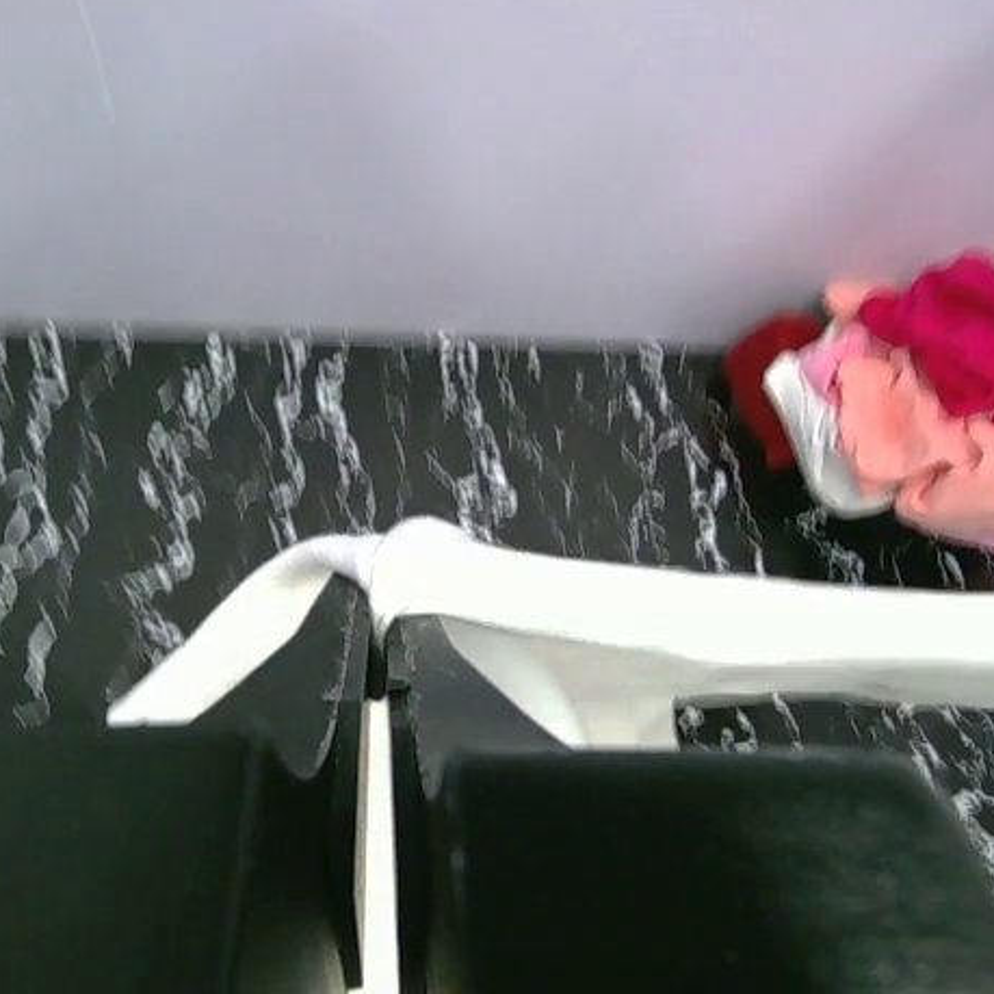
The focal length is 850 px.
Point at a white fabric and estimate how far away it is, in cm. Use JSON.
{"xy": [808, 419], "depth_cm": 75.6}
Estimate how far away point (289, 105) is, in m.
0.657
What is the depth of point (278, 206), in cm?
73.3
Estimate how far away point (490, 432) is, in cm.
80.8
